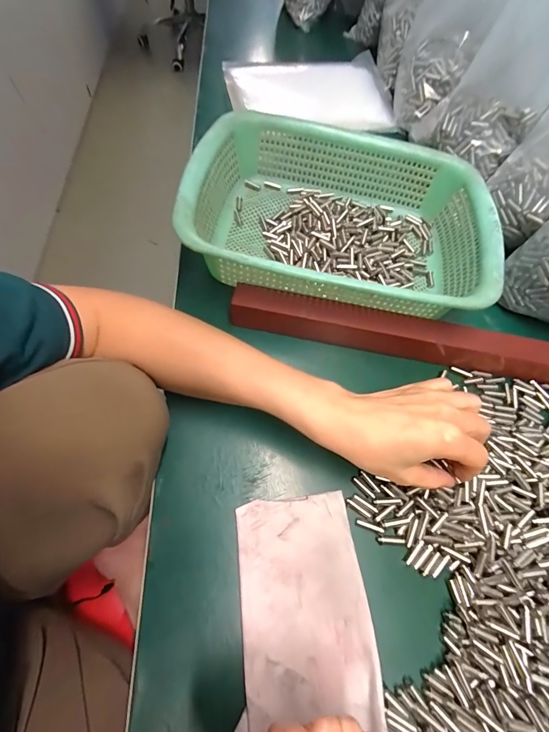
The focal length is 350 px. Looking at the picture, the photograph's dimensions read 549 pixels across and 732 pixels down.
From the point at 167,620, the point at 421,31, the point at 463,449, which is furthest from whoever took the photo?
the point at 421,31

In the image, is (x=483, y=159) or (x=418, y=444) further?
(x=483, y=159)

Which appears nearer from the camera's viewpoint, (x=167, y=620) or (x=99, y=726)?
(x=167, y=620)

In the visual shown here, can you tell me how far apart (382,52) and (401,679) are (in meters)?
0.78

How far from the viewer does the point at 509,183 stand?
363 mm

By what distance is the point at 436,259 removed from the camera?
38.1 centimetres

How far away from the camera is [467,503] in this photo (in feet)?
0.89

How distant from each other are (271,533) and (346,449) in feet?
0.28

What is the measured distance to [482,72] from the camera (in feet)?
1.18

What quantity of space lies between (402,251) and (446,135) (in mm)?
171

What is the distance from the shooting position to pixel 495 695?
227mm

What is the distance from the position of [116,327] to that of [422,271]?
31.6 centimetres

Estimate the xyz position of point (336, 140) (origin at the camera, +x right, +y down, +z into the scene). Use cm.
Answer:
(7.1, -25.4, 37.0)

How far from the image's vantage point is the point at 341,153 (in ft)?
1.25

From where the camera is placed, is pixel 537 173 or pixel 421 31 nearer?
pixel 537 173

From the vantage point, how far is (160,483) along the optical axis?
0.898 ft

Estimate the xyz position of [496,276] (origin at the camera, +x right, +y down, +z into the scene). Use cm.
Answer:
(19.7, -8.0, 29.2)

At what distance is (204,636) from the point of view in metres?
0.25

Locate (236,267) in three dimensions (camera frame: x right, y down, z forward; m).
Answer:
(-0.033, -0.088, 0.303)

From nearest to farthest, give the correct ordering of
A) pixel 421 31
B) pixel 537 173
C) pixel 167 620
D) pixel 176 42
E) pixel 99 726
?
pixel 167 620
pixel 537 173
pixel 99 726
pixel 421 31
pixel 176 42

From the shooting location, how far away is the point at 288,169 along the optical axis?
1.327ft

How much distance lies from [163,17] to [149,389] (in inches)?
86.39

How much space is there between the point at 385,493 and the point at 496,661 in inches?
4.64
